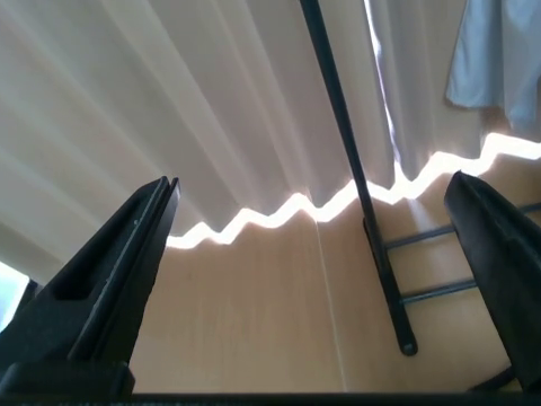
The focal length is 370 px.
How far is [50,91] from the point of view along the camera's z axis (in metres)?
0.81

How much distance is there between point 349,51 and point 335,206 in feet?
1.59

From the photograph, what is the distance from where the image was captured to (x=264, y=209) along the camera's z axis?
1.17 m

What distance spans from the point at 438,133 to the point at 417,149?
0.07 metres

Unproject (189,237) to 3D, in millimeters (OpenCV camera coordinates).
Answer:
(-270, 115, 1245)

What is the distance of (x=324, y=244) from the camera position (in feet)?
3.48

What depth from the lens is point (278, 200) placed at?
1.16 m

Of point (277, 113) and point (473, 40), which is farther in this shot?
point (277, 113)

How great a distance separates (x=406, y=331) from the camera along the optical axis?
0.81 meters

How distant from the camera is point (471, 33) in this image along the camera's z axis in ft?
2.35

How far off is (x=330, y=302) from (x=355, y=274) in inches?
3.94

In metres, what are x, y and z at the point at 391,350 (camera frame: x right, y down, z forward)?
(0.274, 0.333, 0.817)

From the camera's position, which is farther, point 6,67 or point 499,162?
point 499,162

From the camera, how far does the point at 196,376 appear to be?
978 millimetres

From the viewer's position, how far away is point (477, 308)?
81.9 cm

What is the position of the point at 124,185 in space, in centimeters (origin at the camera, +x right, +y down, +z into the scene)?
(-40.6, -4.9, 103.7)

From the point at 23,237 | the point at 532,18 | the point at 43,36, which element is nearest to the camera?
the point at 532,18

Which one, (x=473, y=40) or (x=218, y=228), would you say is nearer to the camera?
(x=473, y=40)

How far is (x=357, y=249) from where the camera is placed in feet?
3.31

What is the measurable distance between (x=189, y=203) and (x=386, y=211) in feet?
1.92

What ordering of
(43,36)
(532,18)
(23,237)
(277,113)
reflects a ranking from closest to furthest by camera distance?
(532,18) → (43,36) → (277,113) → (23,237)

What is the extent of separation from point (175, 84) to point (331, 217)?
57.8 centimetres

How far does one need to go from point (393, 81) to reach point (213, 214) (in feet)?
2.16
